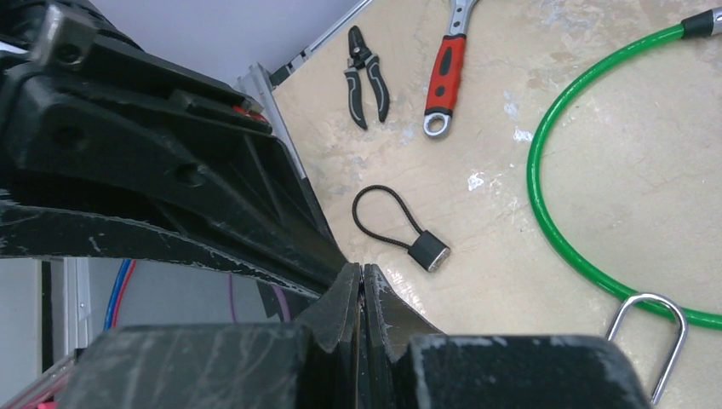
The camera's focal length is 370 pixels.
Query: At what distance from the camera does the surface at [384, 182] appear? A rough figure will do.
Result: 457 millimetres
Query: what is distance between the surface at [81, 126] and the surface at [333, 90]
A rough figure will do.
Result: 469 millimetres
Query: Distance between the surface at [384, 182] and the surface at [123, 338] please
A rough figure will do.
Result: 429 millimetres
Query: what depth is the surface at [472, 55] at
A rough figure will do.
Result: 445 millimetres
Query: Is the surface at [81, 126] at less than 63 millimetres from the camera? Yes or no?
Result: no
